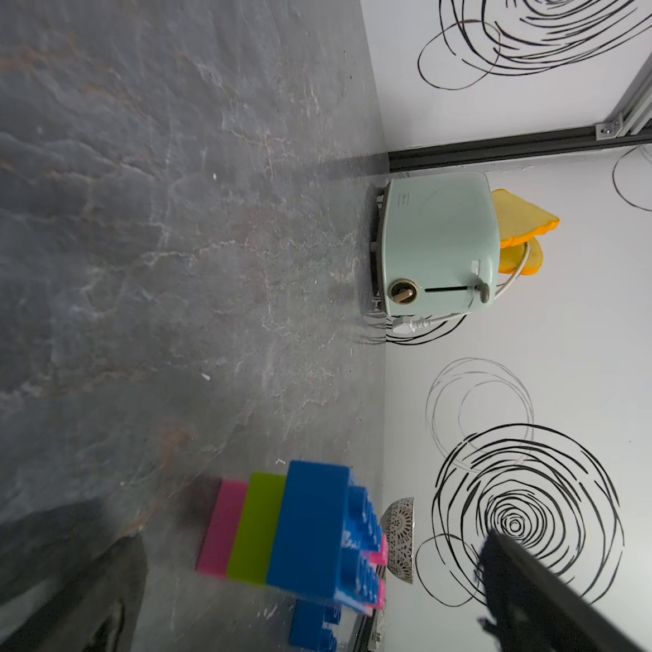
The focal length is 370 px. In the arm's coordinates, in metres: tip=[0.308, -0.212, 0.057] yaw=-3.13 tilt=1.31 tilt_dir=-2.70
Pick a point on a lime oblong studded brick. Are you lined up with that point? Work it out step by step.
Lime oblong studded brick: at (253, 545)
Going straight down, the gripper lands at: (142, 521)
Gap right in the image ≈ 0.020 m
Gap up in the image ≈ -0.014 m
Image right, in the arm's axes = (cos(yaw), sin(yaw)) = (cos(-3.13), sin(-3.13)) = (-1.000, -0.012)
Image up, in the arm's axes = (-sin(yaw), cos(yaw)) = (0.012, -1.000)
Move = gap right × image right + gap up × image up = 0.020 × (-1.000, -0.012) + (-0.014) × (0.012, -1.000) = (-0.020, 0.014) m
New position = tip + move = (0.308, -0.212) + (-0.020, 0.014) = (0.288, -0.198) m
Length of the move = √((-0.020)² + 0.014²) = 0.024 m
Lined up (within 0.02 m)? 0.024 ≥ 0.02, so no
